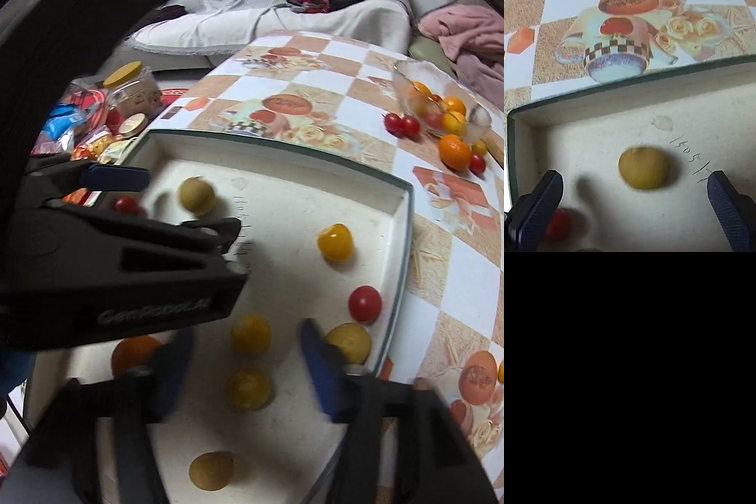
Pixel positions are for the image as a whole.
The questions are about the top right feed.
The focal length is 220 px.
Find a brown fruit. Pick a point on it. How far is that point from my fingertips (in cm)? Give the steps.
Where the fingertips would meet: pixel (634, 170), depth ~ 13.1 cm
Brown fruit: pixel (643, 168), depth ~ 10.7 cm
Forward = object depth - fingertip depth = 10.7 - 13.1 = -2.4 cm
Right of the fingertips ~ 0.5 cm
Down from the fingertips ~ -0.8 cm
Total distance = sqrt(forward**2 + right**2 + down**2) = sqrt((-2.4)**2 + 0.5**2 + (-0.8)**2) = 2.6 cm
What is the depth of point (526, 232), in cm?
6.7
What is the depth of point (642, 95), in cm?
13.2
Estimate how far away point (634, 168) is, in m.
0.11
